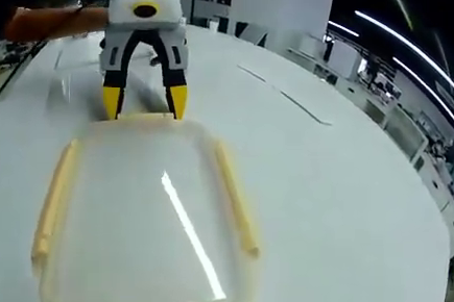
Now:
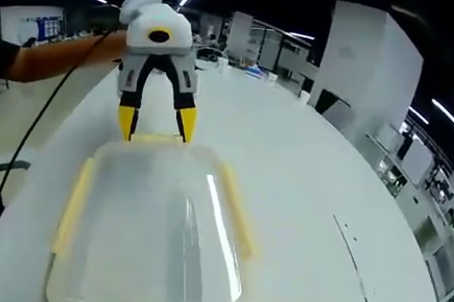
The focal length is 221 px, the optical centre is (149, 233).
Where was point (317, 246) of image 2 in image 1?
[222, 71]
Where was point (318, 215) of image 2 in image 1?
[221, 64]
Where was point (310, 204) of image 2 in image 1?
[212, 61]
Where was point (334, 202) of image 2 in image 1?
[236, 62]
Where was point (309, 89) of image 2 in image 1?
[225, 26]
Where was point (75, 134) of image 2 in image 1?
[35, 72]
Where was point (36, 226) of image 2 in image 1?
[27, 98]
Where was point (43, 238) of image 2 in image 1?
[34, 98]
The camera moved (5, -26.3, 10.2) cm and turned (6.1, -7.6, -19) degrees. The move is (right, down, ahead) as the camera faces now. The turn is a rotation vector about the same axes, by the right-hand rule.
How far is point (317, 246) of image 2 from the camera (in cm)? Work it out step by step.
In image 1: (222, 71)
Lens distortion: too large to triangulate
Depth by eye ≈ 27.4 cm
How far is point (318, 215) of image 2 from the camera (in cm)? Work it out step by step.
In image 1: (221, 64)
Lens distortion: too large to triangulate
Depth by eye ≈ 31.7 cm
